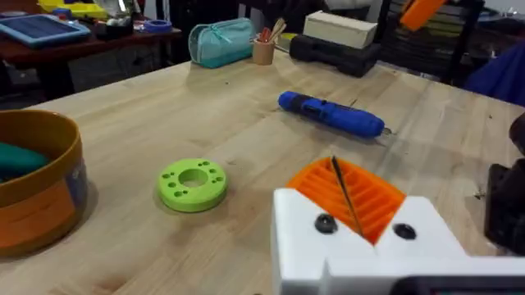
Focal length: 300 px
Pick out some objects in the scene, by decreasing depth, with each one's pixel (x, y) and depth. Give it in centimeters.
1. blue tape roll: [67, 12]; 107.5 cm
2. blue tablet: [34, 31]; 92.1 cm
3. white cardboard box: [356, 34]; 83.8 cm
4. black plastic case: [349, 61]; 82.2 cm
5. small brown cup: [262, 52]; 80.9 cm
6. teal pencil case: [221, 43]; 76.0 cm
7. blue electric screwdriver: [359, 123]; 53.7 cm
8. green plastic disc: [186, 185]; 40.2 cm
9. orange round container: [38, 208]; 27.2 cm

